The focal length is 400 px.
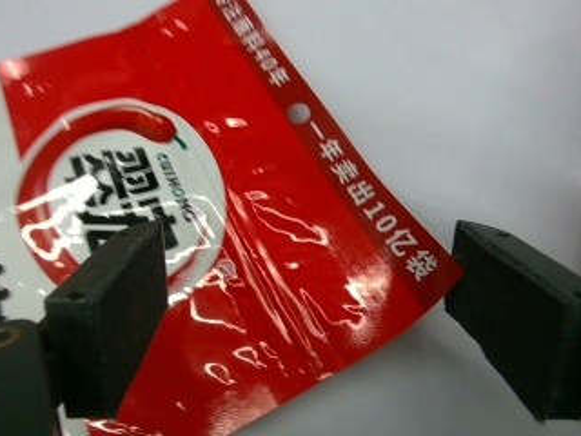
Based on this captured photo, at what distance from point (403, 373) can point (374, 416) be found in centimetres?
1.4

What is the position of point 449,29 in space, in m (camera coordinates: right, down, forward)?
(0.071, -0.084, 0.179)

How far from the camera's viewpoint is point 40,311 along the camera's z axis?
0.347ft

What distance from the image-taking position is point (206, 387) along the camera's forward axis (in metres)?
0.098

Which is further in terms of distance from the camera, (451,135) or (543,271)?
(451,135)

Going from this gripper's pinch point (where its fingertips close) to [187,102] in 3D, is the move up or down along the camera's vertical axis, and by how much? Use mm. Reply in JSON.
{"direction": "up", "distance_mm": 48}

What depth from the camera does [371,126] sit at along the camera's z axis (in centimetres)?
15.0

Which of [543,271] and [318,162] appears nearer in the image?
[543,271]

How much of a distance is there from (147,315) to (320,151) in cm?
7.2

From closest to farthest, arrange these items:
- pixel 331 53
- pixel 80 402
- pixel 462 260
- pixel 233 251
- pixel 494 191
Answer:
pixel 80 402
pixel 462 260
pixel 233 251
pixel 494 191
pixel 331 53

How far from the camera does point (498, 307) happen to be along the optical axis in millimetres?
79

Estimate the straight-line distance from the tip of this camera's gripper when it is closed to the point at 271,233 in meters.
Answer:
0.010

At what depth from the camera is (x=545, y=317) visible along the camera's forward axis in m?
0.069

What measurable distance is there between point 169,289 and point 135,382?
0.082ft

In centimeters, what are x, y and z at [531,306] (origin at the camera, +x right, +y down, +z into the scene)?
(4.3, 1.6, 7.2)

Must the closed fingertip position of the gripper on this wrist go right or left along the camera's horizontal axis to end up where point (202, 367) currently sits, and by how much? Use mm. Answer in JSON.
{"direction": "left", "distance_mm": 27}

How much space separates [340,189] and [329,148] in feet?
0.050

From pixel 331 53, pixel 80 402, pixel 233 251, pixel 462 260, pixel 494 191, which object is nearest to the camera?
pixel 80 402

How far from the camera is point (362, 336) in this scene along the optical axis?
0.100m

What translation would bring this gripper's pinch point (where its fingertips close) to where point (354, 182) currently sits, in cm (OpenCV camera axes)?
(1.5, -1.7, 0.6)

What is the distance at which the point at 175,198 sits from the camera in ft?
0.403

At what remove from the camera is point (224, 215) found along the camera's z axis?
4.71 inches

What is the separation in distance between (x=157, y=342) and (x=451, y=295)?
78 mm

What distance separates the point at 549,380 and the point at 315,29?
0.508 ft

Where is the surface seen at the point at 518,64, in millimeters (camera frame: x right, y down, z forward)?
(97, -65, 171)

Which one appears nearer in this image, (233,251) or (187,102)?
(233,251)

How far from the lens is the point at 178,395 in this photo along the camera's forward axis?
0.097 metres
